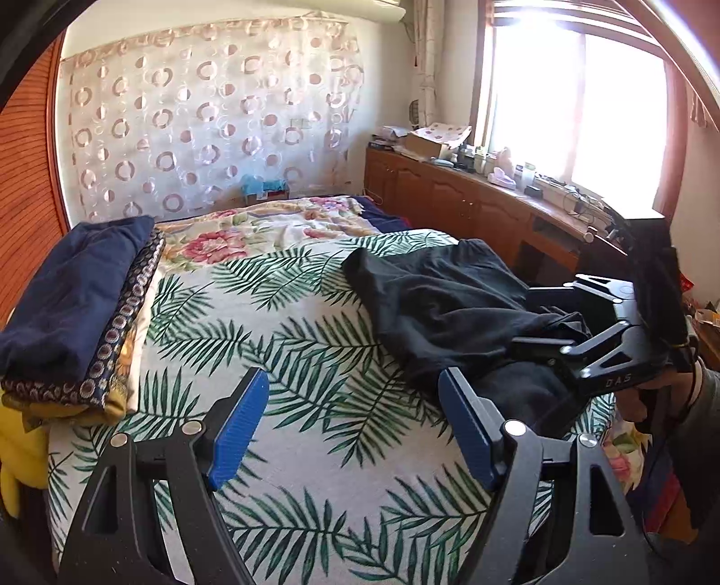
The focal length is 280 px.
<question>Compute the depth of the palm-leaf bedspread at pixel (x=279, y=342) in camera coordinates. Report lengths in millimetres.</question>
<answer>roughly 262 millimetres</answer>
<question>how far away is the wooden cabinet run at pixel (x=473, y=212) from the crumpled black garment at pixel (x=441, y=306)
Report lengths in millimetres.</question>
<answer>roughly 1283 millimetres</answer>
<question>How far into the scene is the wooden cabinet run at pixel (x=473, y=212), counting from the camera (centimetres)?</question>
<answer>roughly 133.7 centimetres</answer>
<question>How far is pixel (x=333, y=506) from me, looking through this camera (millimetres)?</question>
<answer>roughly 148 millimetres</answer>
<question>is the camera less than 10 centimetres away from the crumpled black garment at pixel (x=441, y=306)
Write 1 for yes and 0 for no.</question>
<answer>0</answer>
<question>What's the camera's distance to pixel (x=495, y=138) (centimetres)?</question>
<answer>roughly 147.1 centimetres</answer>
